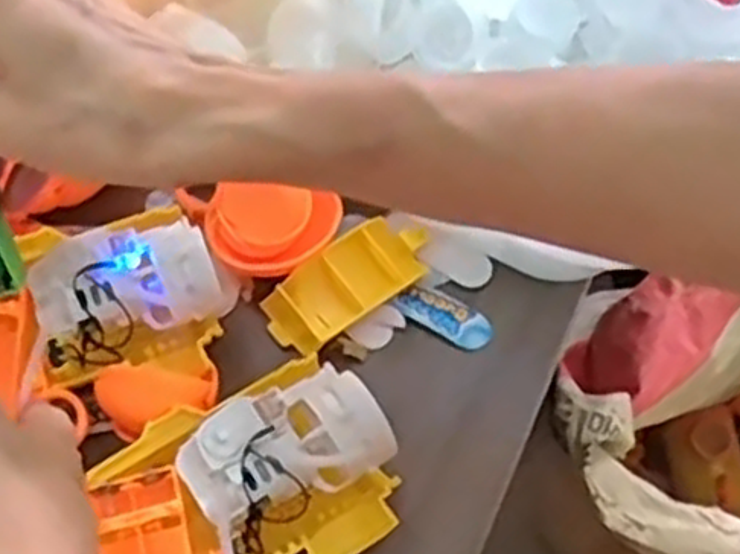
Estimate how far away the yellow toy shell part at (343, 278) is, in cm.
41.0
